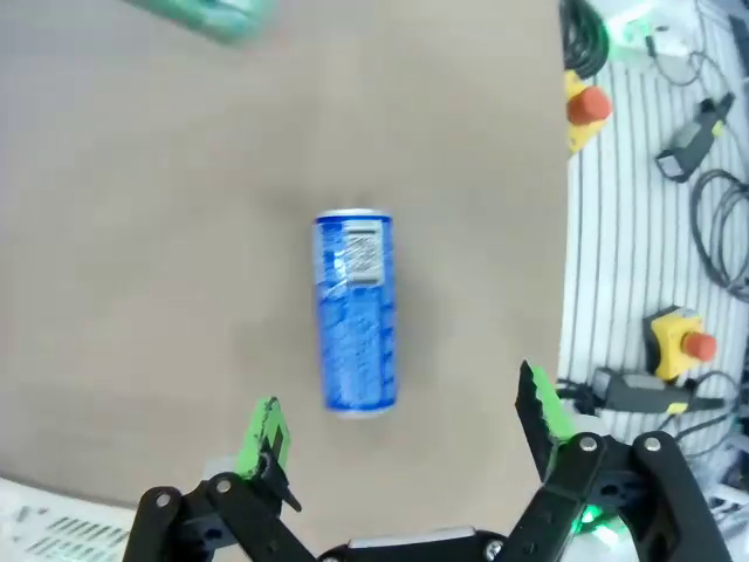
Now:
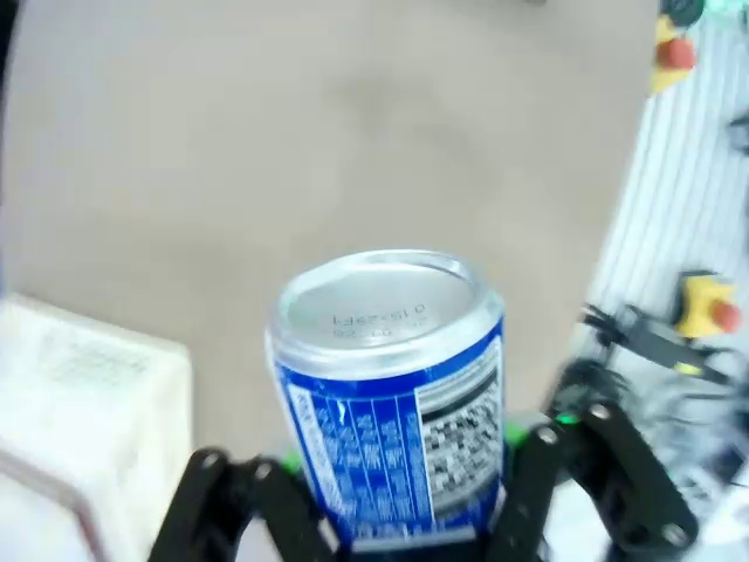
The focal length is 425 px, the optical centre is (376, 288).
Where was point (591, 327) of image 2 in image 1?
[565, 400]
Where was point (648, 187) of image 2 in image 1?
[591, 246]
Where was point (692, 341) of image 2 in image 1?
[674, 380]
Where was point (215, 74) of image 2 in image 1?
[128, 228]
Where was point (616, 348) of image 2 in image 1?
[597, 412]
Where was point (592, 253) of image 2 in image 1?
[548, 335]
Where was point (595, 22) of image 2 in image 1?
[501, 97]
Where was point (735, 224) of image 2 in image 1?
[686, 252]
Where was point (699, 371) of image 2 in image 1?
[689, 405]
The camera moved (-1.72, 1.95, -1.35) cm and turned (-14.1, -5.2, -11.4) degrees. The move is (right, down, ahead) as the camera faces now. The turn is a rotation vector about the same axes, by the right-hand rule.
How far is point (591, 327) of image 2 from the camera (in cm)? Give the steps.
Same point in image 1: (565, 400)
Lens distortion: too large to triangulate
Depth by eye ≈ 51.0 cm
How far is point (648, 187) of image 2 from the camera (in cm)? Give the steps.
Same point in image 1: (591, 246)
Lens distortion: too large to triangulate
Depth by eye ≈ 44.4 cm
